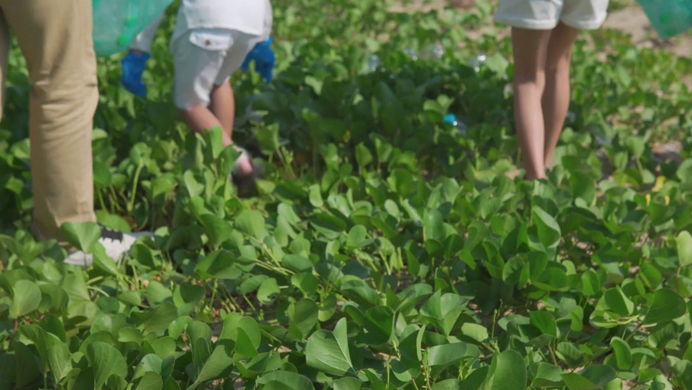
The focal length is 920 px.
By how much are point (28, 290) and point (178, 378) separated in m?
0.46

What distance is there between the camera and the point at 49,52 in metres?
2.46

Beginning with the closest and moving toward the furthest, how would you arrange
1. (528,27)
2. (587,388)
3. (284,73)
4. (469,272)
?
(587,388) → (469,272) → (528,27) → (284,73)

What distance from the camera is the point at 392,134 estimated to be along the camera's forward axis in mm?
3667

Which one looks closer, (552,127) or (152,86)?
(552,127)

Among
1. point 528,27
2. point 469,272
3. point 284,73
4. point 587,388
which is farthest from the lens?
point 284,73

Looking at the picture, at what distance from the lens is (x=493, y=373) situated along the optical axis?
1.81 metres

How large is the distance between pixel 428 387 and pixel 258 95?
214cm

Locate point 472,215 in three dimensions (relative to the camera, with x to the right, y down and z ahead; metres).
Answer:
(0.38, 0.06, 2.73)

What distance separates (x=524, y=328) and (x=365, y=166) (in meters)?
1.53

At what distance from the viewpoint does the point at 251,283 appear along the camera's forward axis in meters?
2.41

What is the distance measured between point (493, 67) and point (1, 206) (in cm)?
247

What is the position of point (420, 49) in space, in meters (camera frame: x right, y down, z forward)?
(0.42, -0.83, 5.25)

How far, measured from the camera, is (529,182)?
285 cm

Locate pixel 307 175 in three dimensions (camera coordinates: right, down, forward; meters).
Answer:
(-0.14, -0.07, 3.24)

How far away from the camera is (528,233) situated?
2515mm

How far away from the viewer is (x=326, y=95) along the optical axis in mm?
3805

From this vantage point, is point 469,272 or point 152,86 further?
point 152,86

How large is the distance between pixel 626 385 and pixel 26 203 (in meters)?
1.95

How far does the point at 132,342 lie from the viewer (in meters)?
1.97

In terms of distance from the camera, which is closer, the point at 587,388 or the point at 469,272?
the point at 587,388

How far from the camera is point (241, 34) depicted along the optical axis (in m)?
3.06

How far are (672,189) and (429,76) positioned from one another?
1534mm
